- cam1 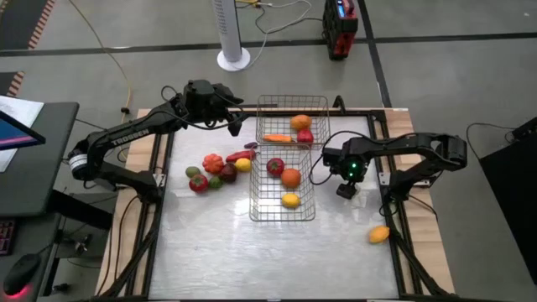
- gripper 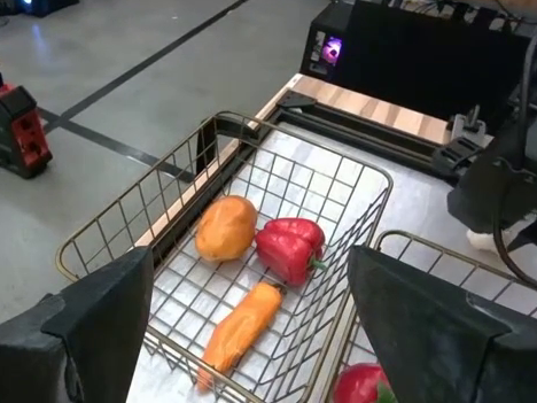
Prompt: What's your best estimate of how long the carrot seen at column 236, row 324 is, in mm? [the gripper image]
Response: about 121 mm

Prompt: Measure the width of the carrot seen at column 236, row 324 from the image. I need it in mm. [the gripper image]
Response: about 37 mm

